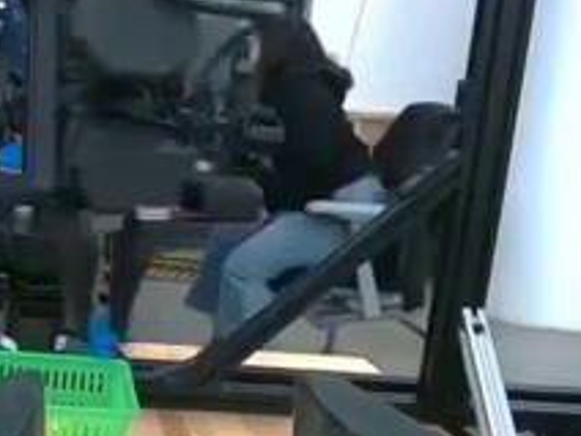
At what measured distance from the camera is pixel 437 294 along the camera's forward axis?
2.679 ft

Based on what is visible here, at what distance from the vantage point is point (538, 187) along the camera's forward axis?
14.221 ft

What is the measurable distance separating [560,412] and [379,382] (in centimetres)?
15.8

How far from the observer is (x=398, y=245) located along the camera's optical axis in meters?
0.798

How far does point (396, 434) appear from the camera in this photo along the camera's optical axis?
0.291 feet

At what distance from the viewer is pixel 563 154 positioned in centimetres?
432.4

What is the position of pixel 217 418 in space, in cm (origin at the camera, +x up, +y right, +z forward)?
(-17.0, -6.3, 75.3)

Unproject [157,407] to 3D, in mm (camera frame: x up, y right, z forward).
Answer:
(-162, -114, 752)

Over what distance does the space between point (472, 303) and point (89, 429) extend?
14.63 inches

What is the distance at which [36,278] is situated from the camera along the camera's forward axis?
27.21 inches

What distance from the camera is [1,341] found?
73.1 centimetres

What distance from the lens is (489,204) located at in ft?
2.610

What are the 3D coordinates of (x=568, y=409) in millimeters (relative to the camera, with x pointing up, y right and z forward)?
(-174, 243, 862)

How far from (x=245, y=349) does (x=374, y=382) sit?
14.3 centimetres

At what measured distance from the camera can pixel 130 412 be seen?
0.584 metres

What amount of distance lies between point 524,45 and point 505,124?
6.5 cm
